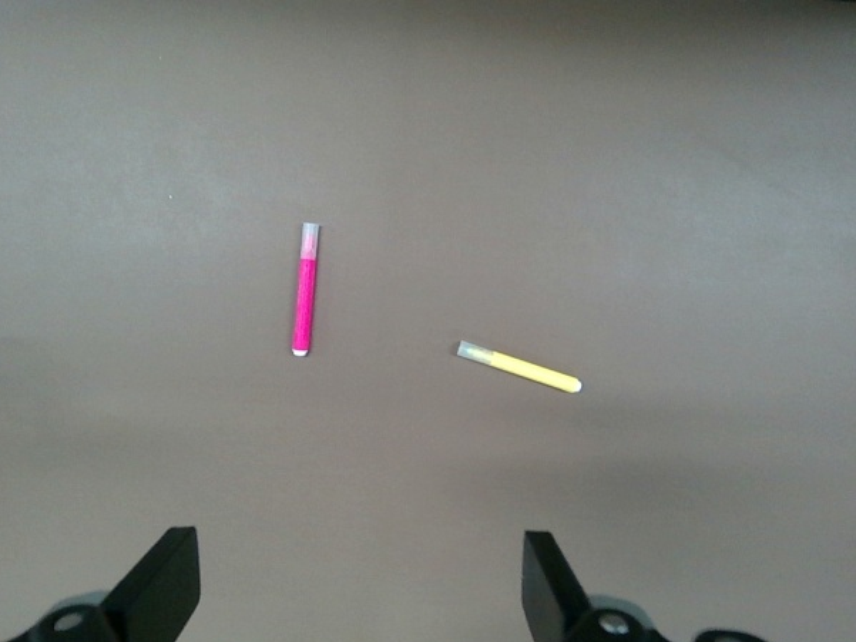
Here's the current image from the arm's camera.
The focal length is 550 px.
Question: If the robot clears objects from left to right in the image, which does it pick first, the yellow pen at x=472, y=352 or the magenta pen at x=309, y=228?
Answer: the magenta pen

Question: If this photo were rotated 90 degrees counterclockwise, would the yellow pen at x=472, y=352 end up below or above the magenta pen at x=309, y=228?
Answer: above

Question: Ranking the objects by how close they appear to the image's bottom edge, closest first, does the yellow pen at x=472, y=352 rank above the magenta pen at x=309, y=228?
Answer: yes

